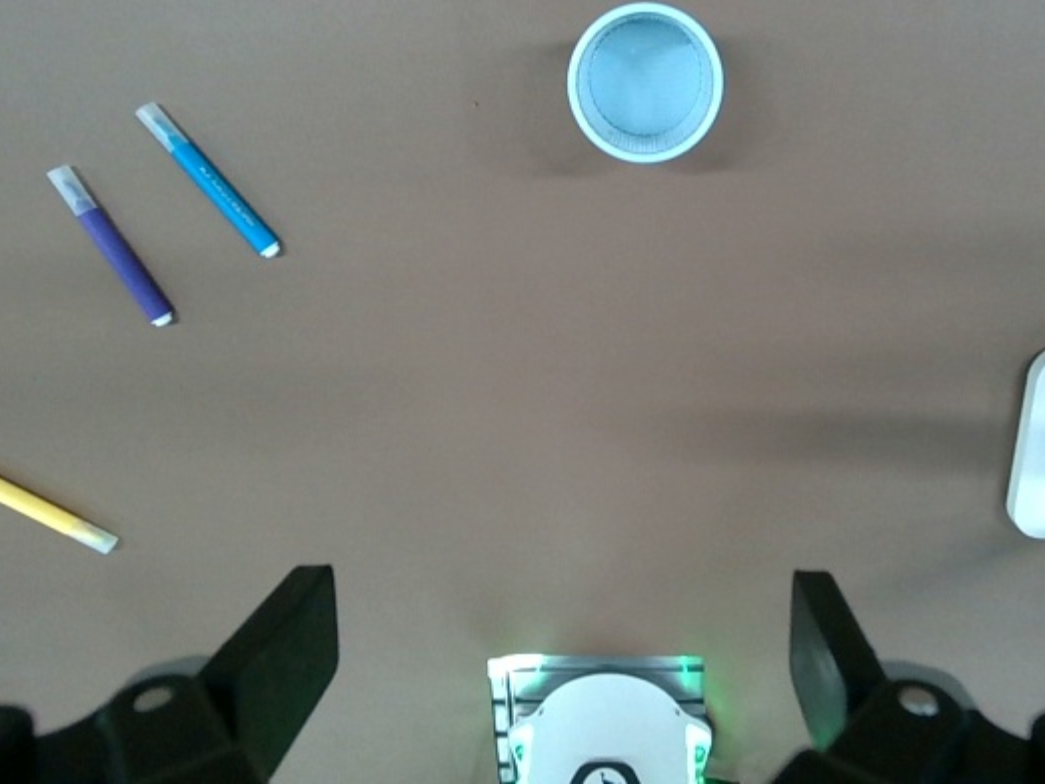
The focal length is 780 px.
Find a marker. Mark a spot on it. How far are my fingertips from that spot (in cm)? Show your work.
Where the fingertips would meet: at (573, 588), depth ≈ 16.4 cm
Marker: at (154, 119), depth ≈ 54.8 cm
Ahead = object depth - fingertip depth = 54.8 - 16.4 = 38.4 cm
Right of the fingertips ≈ -32.5 cm
Down from the fingertips ≈ -19.4 cm
Distance = √(ahead² + right² + down²) = √(38.4² + (-32.5)² + (-19.4)²) = 53.9 cm
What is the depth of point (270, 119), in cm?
55.1
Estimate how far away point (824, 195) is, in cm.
56.2
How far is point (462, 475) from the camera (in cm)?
64.1
